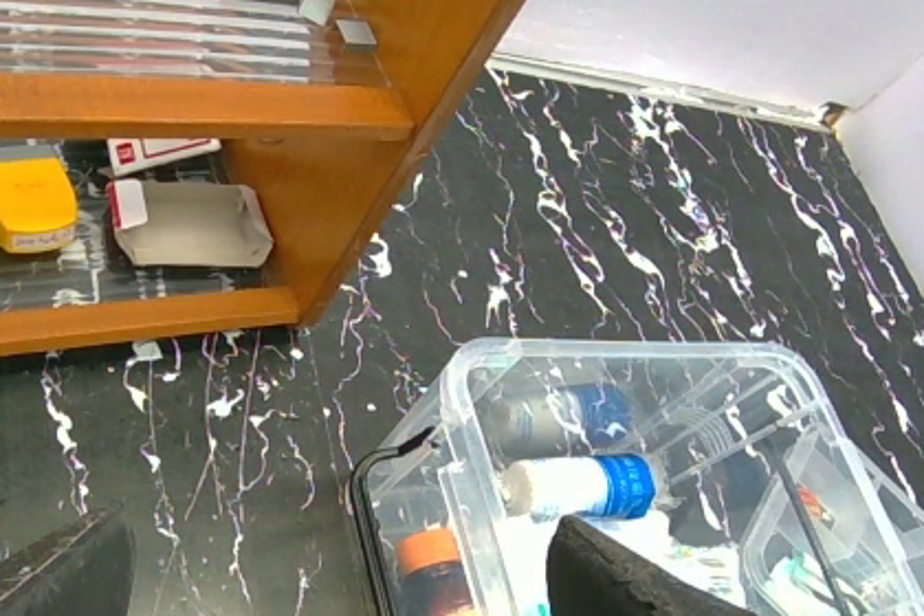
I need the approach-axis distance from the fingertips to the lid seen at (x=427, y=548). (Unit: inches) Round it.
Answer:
5
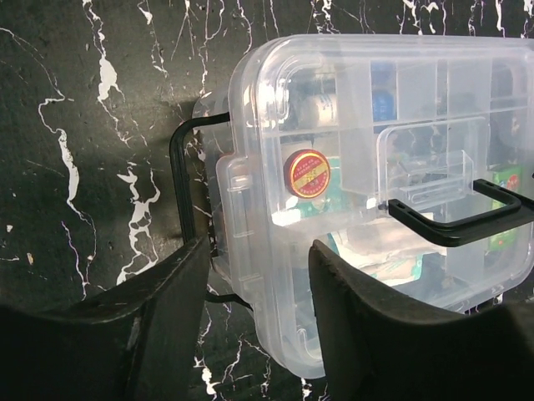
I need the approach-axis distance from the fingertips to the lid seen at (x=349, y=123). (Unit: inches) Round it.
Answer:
2
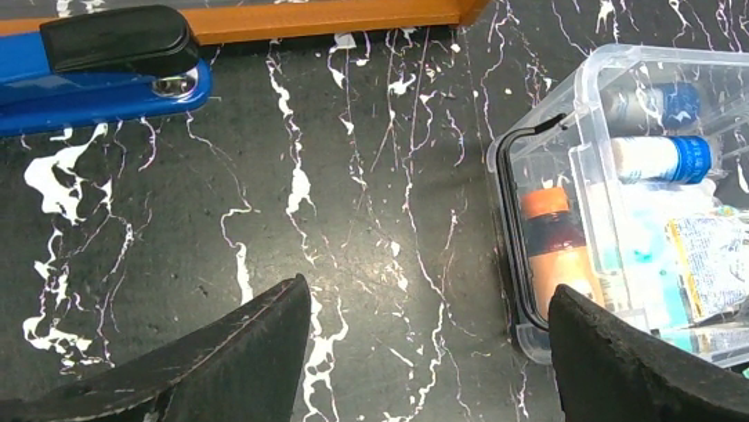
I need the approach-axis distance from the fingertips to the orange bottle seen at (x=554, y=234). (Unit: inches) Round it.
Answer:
5
